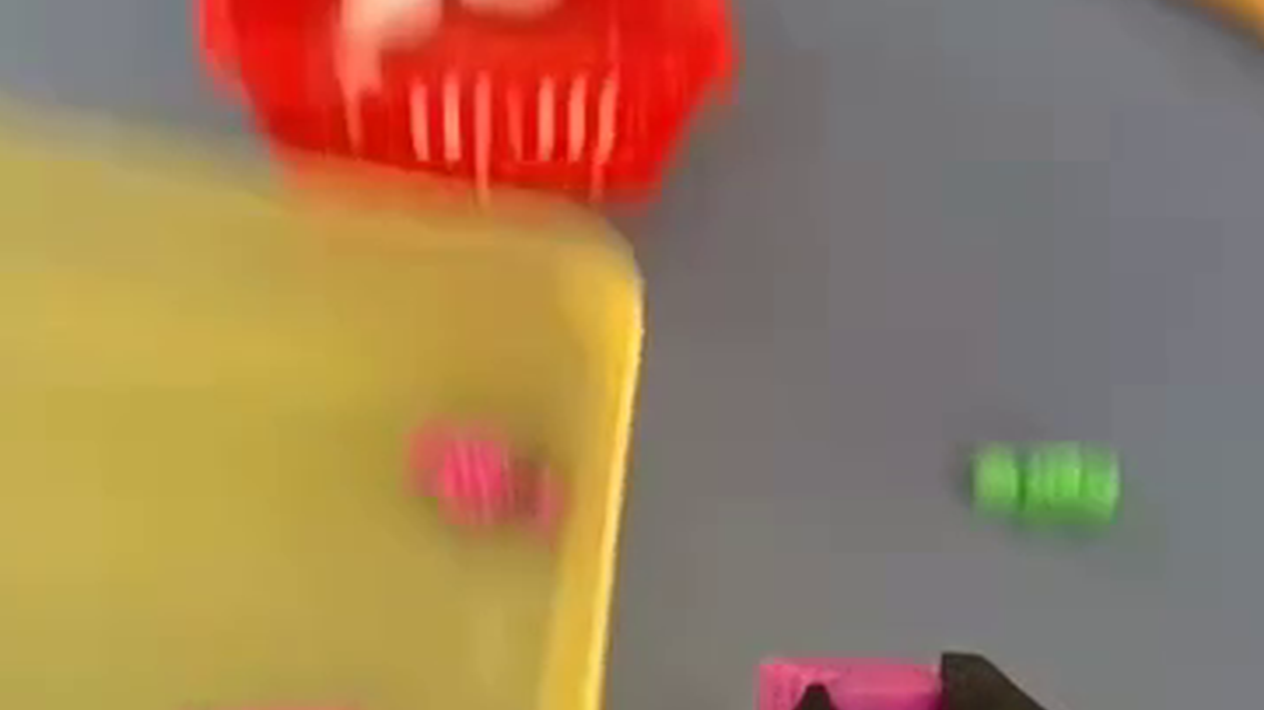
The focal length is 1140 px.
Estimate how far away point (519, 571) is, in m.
0.252
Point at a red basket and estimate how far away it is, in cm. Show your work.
Position in the image: (544, 103)
Endpoints: (201, 40), (733, 40)
Span in the image = 733 - 201 = 532 px
Actual span: about 11.2 cm
Depth = focal length * actual span / span in the image = 1140 * 11.2 / 532 = 24.0 cm
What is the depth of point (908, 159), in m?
0.331
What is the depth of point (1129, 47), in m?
0.374
